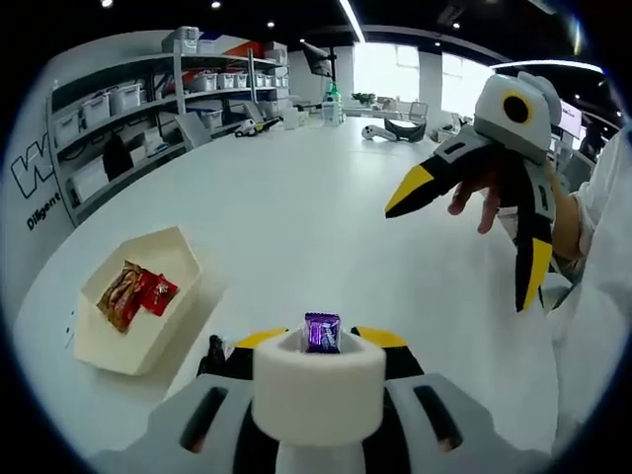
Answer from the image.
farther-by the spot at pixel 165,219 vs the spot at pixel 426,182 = 6.7 inches
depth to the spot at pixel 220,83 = 77.0 inches
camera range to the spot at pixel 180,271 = 7.6 inches
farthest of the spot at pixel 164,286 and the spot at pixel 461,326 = The spot at pixel 164,286
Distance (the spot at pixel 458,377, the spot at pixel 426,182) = 6.0 inches
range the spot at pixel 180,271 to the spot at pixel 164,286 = 1.4 inches
